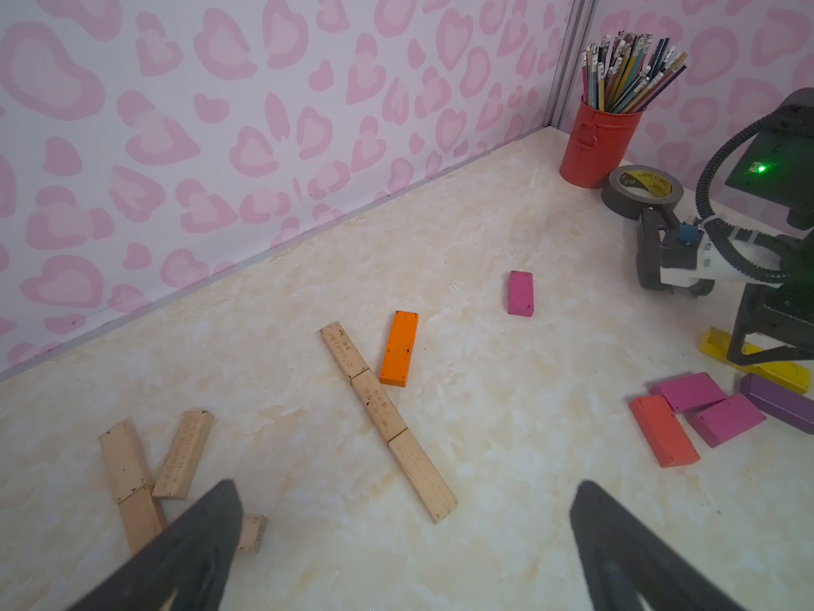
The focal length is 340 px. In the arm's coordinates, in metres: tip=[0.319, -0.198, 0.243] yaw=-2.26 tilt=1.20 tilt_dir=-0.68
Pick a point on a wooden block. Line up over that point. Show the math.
Wooden block: at (183, 456)
Going straight down, the gripper lands at: (414, 584)
Offset right in the image ≈ -0.217 m
Offset up in the image ≈ 0.090 m
Image right, in the arm's axes = (cos(yaw), sin(yaw)) = (cos(-2.26), sin(-2.26)) = (-0.636, -0.772)
Image up, in the arm's axes = (-sin(yaw), cos(yaw)) = (0.772, -0.636)
Move = offset right · image right + offset up · image up = -0.217 · (-0.636, -0.772) + 0.090 · (0.772, -0.636) = (0.207, 0.110) m
Target = tip + move = (0.319, -0.198) + (0.207, 0.110) = (0.526, -0.088) m
Distance to move = √(0.207² + 0.110²) = 0.234 m
Lined up before the move (within 0.02 m)? 0.234 ≥ 0.02, so no
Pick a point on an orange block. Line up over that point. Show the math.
Orange block: at (394, 374)
Going straight down, the gripper lands at: (414, 584)
Offset right in the image ≈ -0.019 m
Offset up in the image ≈ 0.169 m
Image right, in the arm's axes = (cos(yaw), sin(yaw)) = (cos(-2.26), sin(-2.26)) = (-0.636, -0.772)
Image up, in the arm's axes = (-sin(yaw), cos(yaw)) = (0.772, -0.636)
Move = offset right · image right + offset up · image up = -0.019 · (-0.636, -0.772) + 0.169 · (0.772, -0.636) = (0.143, -0.093) m
Target = tip + move = (0.319, -0.198) + (0.143, -0.093) = (0.462, -0.291) m
Distance to move = √(0.143² + (-0.093)²) = 0.171 m
Lined up before the move (within 0.02 m)? 0.171 ≥ 0.02, so no
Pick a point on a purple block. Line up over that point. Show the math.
Purple block: at (784, 404)
Going straight down, the gripper lands at: (414, 584)
Offset right in the image ≈ 0.368 m
Offset up in the image ≈ 0.129 m
Image right, in the arm's axes = (cos(yaw), sin(yaw)) = (cos(-2.26), sin(-2.26)) = (-0.636, -0.772)
Image up, in the arm's axes = (-sin(yaw), cos(yaw)) = (0.772, -0.636)
Move = offset right · image right + offset up · image up = 0.368 · (-0.636, -0.772) + 0.129 · (0.772, -0.636) = (-0.134, -0.366) m
Target = tip + move = (0.319, -0.198) + (-0.134, -0.366) = (0.185, -0.564) m
Distance to move = √((-0.134)² + (-0.366)²) = 0.390 m
Lined up before the move (within 0.02 m)? 0.390 ≥ 0.02, so no
